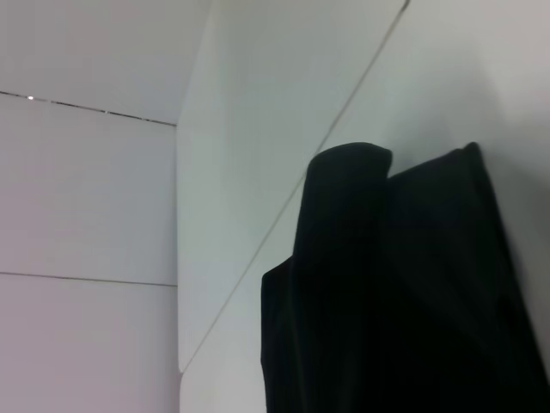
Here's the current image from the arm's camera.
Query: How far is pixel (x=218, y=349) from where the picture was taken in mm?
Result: 670mm
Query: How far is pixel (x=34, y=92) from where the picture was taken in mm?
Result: 1071mm
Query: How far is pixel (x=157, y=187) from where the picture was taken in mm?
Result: 1100mm
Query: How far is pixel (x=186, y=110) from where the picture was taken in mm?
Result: 1128mm
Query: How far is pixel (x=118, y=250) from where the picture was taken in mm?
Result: 993mm
